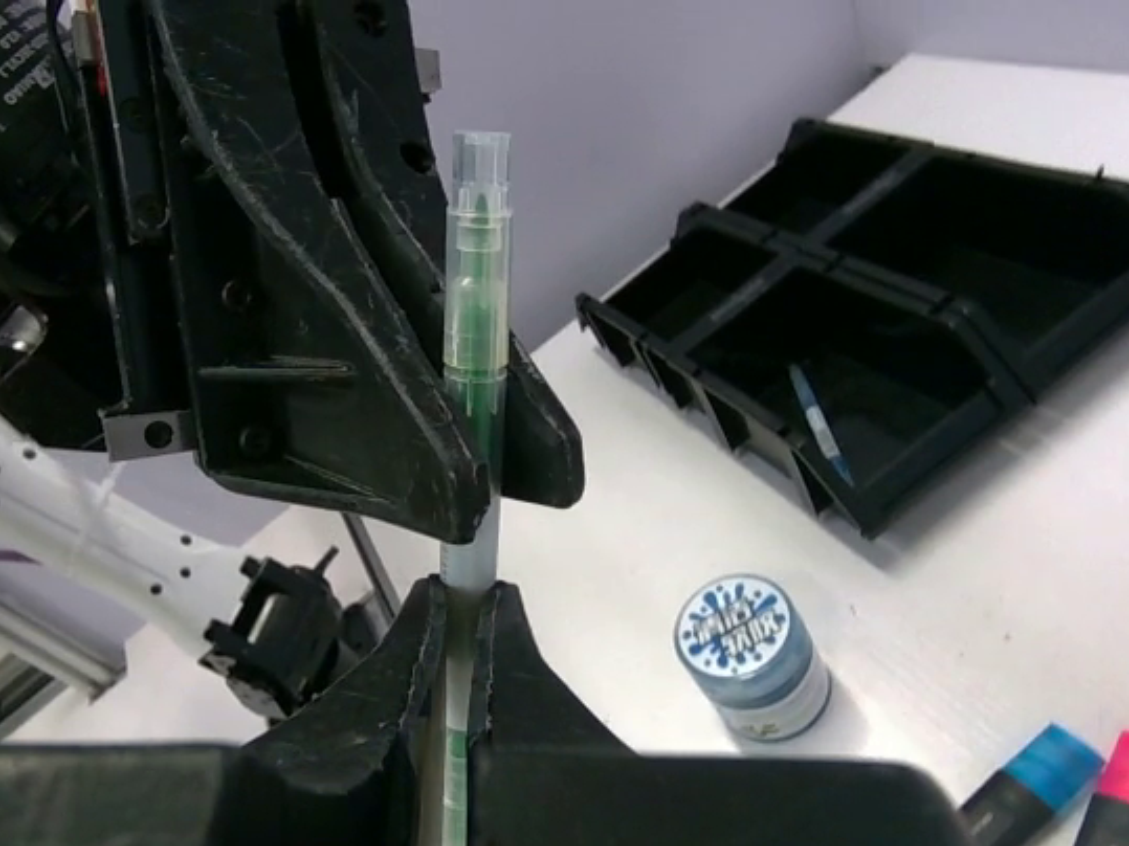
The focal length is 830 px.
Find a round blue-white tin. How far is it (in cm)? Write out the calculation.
Location: (748, 654)
Opposite edges: (706, 585), (802, 730)
Span in pixels = sqrt((802 - 706)^2 + (730 - 585)^2) = 174 px
Physical span: about 9.0 cm
Distance = focal length * physical span / span in pixels = 830 * 9.0 / 174 = 42.9 cm
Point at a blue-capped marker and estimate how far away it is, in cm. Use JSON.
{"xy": [1056, 765], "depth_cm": 35.5}
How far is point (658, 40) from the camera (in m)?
0.751
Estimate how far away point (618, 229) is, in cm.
82.7
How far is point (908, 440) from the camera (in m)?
0.517
